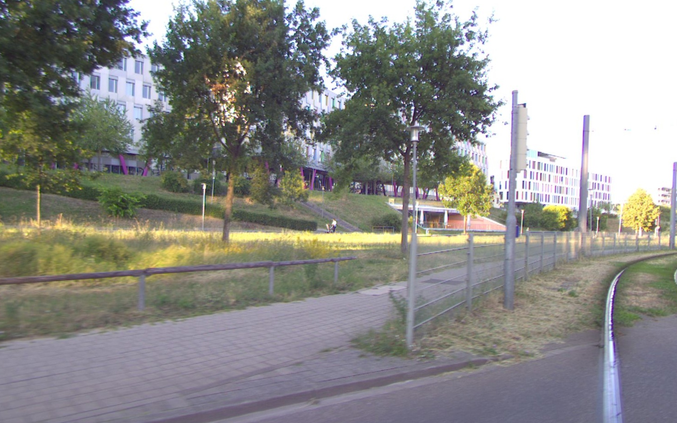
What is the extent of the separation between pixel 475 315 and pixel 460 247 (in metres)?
1.00

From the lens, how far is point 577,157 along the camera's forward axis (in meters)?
21.9

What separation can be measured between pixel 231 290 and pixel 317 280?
2.49 m

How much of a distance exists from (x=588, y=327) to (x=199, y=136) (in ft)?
46.5

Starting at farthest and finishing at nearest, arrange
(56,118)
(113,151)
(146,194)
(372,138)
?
(113,151)
(146,194)
(372,138)
(56,118)

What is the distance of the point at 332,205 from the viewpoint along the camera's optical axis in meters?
68.3

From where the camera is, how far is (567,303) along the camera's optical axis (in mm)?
8604

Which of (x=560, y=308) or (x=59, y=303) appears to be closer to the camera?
(x=59, y=303)

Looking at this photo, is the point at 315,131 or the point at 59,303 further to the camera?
the point at 315,131

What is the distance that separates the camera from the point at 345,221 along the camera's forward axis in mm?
63820

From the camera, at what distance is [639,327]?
700 centimetres

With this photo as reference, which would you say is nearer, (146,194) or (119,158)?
(146,194)

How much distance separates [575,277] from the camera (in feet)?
40.0

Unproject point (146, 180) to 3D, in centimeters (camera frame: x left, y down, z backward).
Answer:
(2395, -378, -5500)

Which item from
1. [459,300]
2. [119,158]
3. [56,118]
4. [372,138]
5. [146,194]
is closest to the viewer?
[459,300]

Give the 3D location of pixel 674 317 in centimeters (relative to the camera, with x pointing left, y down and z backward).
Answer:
(-558, 171, -802)

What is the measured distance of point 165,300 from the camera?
22.3ft

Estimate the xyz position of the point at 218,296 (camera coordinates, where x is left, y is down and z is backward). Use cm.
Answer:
(200, 136, -735)

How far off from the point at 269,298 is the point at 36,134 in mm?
8174

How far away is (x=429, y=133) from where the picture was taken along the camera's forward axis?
837 inches

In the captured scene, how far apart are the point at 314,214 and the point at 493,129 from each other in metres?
44.6

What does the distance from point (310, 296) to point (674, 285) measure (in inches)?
366

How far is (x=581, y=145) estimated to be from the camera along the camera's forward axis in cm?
2183
